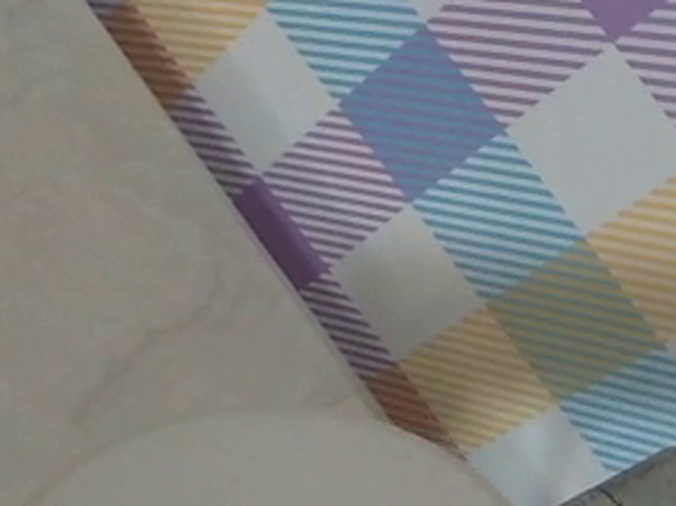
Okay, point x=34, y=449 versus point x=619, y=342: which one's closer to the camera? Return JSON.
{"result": "point x=34, y=449"}
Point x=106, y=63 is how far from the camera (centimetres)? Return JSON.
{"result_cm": 64.3}
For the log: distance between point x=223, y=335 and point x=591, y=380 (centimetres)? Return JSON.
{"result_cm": 25.7}
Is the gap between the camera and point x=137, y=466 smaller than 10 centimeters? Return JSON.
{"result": true}
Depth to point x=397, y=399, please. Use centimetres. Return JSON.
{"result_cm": 71.8}
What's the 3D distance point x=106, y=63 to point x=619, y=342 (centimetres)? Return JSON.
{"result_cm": 39.4}
